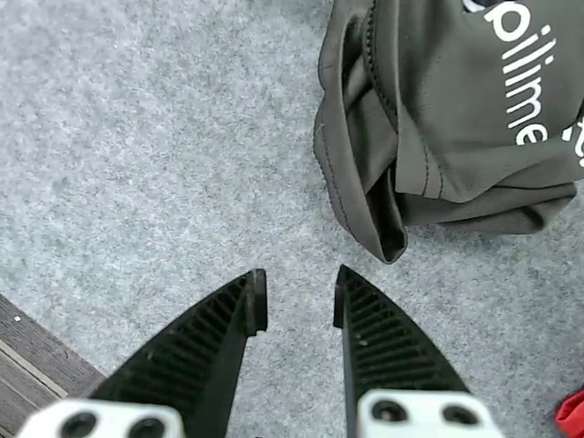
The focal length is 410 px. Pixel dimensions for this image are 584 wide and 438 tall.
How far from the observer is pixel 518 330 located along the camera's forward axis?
23.7cm

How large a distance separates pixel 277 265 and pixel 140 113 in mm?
107

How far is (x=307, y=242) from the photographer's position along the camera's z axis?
226 millimetres

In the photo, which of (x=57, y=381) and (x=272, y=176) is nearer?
(x=272, y=176)

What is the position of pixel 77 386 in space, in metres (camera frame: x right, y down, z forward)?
(-0.528, 0.442, 1.078)

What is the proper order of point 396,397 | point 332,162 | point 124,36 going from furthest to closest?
1. point 124,36
2. point 332,162
3. point 396,397

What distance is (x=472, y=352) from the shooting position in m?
0.242

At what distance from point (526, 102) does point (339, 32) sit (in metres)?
0.076

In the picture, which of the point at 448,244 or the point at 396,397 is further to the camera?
the point at 448,244

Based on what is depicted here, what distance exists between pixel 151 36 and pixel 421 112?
0.435 ft

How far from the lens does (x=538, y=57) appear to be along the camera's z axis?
0.470 feet

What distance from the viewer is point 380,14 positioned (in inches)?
5.40

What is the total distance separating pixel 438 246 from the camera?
224mm

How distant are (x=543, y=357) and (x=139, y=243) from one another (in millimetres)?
240

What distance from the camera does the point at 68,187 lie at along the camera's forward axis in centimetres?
22.3

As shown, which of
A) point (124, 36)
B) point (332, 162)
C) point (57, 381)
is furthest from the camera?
point (57, 381)

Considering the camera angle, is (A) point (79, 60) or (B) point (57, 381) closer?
(A) point (79, 60)

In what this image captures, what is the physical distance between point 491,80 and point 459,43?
0.84 inches

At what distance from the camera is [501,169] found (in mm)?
159

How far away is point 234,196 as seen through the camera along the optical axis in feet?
0.725

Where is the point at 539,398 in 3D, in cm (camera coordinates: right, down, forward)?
(15.4, 10.9, 24.8)

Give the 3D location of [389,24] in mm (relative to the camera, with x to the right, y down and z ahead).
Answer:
(34, -61, 133)

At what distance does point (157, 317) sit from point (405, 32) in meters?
0.196
